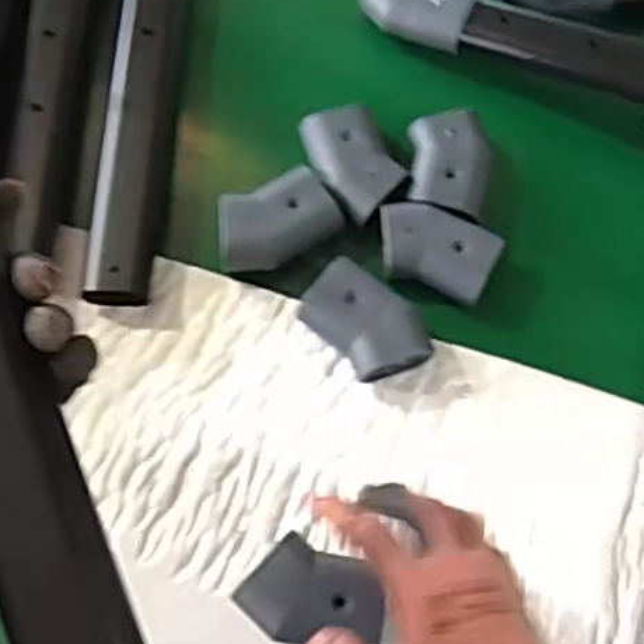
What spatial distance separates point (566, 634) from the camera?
0.51 metres

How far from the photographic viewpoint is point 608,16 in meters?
0.66

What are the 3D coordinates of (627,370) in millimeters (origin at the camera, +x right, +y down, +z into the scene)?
(202, 32, 592)

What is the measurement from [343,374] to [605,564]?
191mm

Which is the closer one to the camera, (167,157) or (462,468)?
(462,468)

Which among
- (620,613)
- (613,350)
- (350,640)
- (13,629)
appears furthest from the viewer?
(613,350)

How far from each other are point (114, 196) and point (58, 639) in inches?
13.00

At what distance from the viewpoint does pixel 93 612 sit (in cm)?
31.6

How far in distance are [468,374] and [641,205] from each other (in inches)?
7.62

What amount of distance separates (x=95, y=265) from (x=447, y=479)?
25.8 centimetres

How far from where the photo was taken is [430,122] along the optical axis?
60.9 centimetres

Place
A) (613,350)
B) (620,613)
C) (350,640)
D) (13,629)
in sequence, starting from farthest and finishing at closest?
(613,350) > (620,613) > (350,640) > (13,629)

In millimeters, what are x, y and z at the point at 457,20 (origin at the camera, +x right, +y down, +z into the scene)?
(97, -217, 628)

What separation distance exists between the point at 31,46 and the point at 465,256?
342mm

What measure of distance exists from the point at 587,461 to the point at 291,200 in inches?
9.75

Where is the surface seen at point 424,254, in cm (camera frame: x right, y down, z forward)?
(6.6, -4.4, 56.8)

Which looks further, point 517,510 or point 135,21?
point 135,21

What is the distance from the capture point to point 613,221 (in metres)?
0.64

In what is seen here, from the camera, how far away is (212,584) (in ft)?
1.68

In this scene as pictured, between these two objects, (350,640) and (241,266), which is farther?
(241,266)

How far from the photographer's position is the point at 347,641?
1.418ft

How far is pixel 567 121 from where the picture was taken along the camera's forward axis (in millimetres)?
659

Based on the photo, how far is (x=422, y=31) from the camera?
63.4 centimetres
